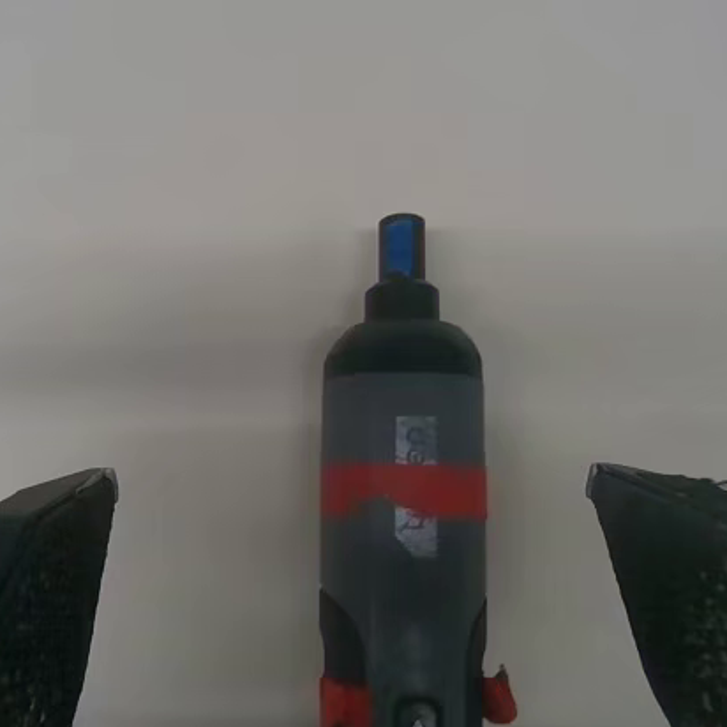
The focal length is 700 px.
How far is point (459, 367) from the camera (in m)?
0.133
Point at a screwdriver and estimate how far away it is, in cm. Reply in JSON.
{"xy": [404, 581], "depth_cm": 12.7}
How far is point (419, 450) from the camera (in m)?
0.129
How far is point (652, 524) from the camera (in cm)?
8.5
